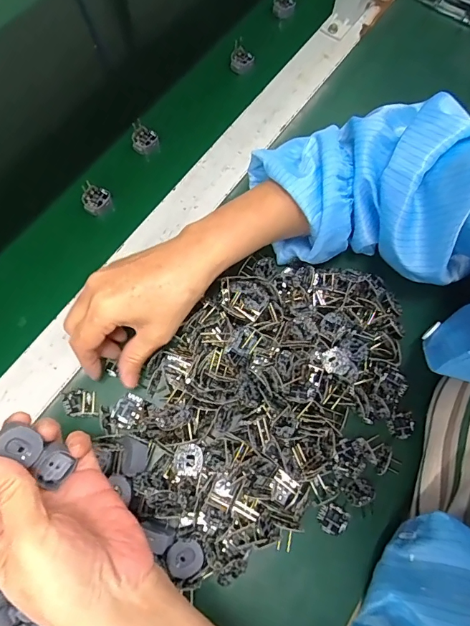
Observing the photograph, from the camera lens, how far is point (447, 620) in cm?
23.9

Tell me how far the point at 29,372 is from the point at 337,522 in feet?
0.951

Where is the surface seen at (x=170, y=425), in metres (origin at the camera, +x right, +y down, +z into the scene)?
(-0.050, 0.088, 0.324)

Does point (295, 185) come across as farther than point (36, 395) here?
No

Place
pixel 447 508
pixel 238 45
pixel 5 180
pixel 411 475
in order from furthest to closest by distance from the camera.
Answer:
pixel 5 180 → pixel 238 45 → pixel 411 475 → pixel 447 508

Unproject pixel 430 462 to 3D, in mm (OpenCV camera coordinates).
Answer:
(151, 115, 319)

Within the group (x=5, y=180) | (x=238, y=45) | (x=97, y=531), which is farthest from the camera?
(x=5, y=180)

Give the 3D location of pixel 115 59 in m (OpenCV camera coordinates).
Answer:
(-0.259, -0.551, 0.881)

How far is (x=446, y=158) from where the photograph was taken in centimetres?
30.8

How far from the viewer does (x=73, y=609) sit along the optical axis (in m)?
0.217

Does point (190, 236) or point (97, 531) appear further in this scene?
point (190, 236)

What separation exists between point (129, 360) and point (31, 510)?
0.428 feet

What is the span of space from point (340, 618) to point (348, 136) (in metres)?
0.401

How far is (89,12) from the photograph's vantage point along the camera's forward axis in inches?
32.27

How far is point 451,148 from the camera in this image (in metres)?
0.306

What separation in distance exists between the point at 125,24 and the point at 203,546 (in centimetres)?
89.0

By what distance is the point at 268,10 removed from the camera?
501mm

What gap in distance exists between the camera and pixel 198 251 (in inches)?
12.26

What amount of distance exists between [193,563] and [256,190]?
0.973ft

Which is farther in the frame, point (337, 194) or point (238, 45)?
point (238, 45)

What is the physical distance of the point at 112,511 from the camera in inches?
10.59

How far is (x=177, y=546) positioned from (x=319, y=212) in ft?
0.929

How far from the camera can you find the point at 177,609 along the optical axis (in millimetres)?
255
